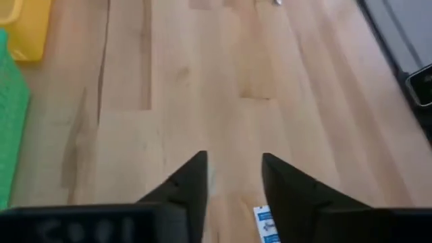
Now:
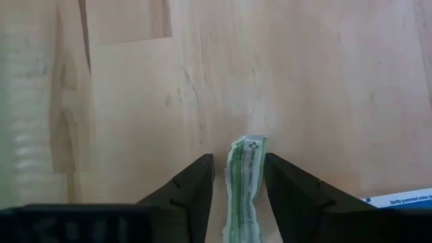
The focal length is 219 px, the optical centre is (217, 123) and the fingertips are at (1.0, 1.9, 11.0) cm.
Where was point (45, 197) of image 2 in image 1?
[50, 203]
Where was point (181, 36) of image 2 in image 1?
[157, 109]
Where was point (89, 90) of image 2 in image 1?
[95, 136]
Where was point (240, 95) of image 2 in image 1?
[188, 144]
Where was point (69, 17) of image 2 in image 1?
[90, 93]
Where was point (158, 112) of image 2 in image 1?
[138, 153]
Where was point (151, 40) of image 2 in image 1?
[139, 111]
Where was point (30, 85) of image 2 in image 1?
[57, 130]
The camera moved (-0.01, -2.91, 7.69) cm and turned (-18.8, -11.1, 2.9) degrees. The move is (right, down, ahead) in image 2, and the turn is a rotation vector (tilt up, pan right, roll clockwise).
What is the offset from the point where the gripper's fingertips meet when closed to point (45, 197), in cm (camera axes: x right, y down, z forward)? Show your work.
Match in image 1: (50, 203)
Lens distortion: small
Corrected for the turn = (50, 203) rotated by (18.8, 11.1, -2.9) degrees = (118, 129)
Shift in x = 118 - 45 = 73 px
Pixels from centre = 118 - 217 = -99 px
Depth = (focal length × move right - pixels from centre × move ahead) / shift = (219 × (-0.01) - (-99) × 7.69) / 73 = (-2.19 - (-761.31)) / 73 = 759.12 / 73 = 10.4 cm
Right of the camera ≈ -8.3 cm
Down from the camera ≈ 3.6 cm
Offset = (right, down, depth) - fingertips = (-8.3, 3.6, 10.4) - (1.0, 1.9, 11.0) = (-9.3, 1.7, -0.6) cm
Between the fingers? no
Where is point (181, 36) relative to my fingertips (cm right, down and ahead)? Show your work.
Match in image 1: (157, 109)
Lens distortion: small
Corrected for the turn = (157, 109) rotated by (18.8, 11.1, -2.9) degrees = (196, 36)
Shift in x = 196 - 181 = 15 px
Pixels from centre = 196 - 217 = -21 px
Depth = (focal length × move right - pixels from centre × move ahead) / shift = (219 × (-0.01) - (-21) × 7.69) / 15 = (-2.19 - (-161.49)) / 15 = 159.3 / 15 = 10.6 cm
Right of the camera = (x - centre x) × depth / focal length = (181 - 217) × 10.6 / 219 = -1.7 cm
Down from the camera = (y - centre y) × depth / focal length = (36 - 123) × 10.6 / 219 = -4.2 cm
Offset = (right, down, depth) - fingertips = (-1.7, -4.2, 10.6) - (1.0, 1.9, 11.0) = (-2.7, -6.1, -0.4) cm
Between the fingers? no
